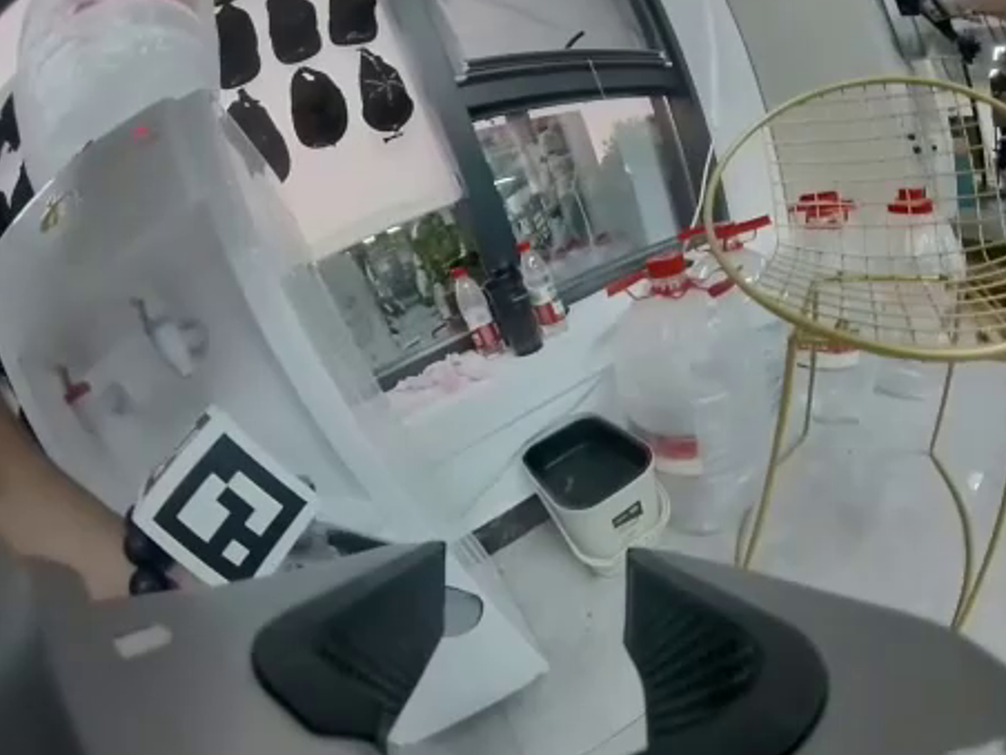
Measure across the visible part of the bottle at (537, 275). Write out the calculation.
True span: about 22.5 cm
Edge pixels: (526, 240), (557, 333)
Apparent span = sqrt((557 - 526)^2 + (333 - 240)^2) = 98 px
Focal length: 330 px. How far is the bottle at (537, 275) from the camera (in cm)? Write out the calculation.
Depth = focal length * true span / apparent span = 330 * 22.5 / 98 = 75.8 cm
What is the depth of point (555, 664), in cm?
48.4
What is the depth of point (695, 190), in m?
1.181
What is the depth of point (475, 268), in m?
0.782
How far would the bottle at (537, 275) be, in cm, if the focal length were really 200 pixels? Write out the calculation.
Depth = focal length * true span / apparent span = 200 * 22.5 / 98 = 45.9 cm
